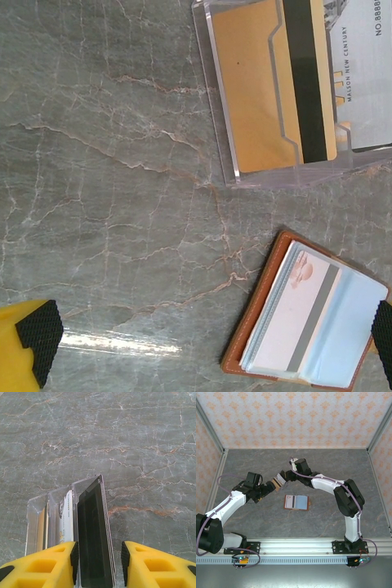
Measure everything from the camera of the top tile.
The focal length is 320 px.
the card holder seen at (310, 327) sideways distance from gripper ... Right by 7.1 cm
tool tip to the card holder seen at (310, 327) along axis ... 10.7 cm
